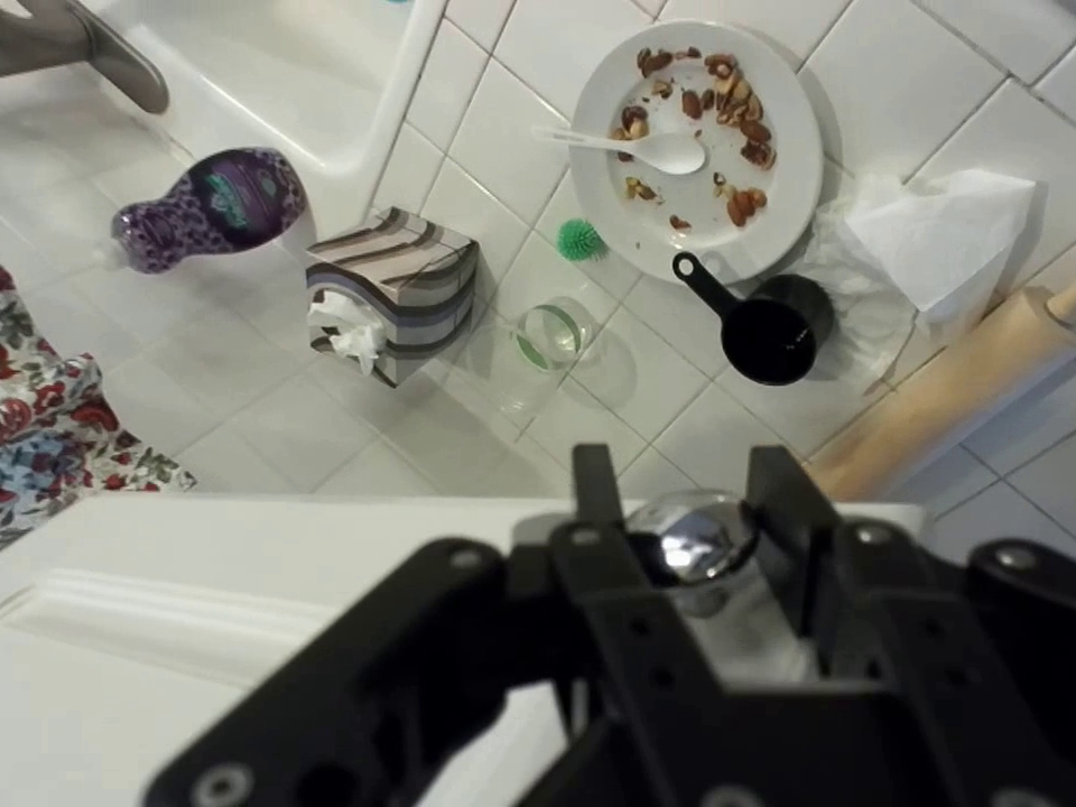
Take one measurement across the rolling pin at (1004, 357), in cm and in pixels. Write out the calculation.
True span ≈ 4.9 cm
Opposite edges: (980, 324), (1023, 382)
Apparent span = √((1023 - 980)² + (382 - 324)²) = 72 px
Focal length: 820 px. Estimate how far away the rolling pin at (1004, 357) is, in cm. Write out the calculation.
Distance = focal length × true span / apparent span = 820 × 4.9 / 72 = 55.8 cm
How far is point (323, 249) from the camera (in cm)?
78.5
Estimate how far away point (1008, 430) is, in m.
0.657
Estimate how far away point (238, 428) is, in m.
0.822
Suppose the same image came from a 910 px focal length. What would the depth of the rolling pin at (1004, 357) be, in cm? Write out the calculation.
Distance = focal length × true span / apparent span = 910 × 4.9 / 72 = 61.9 cm
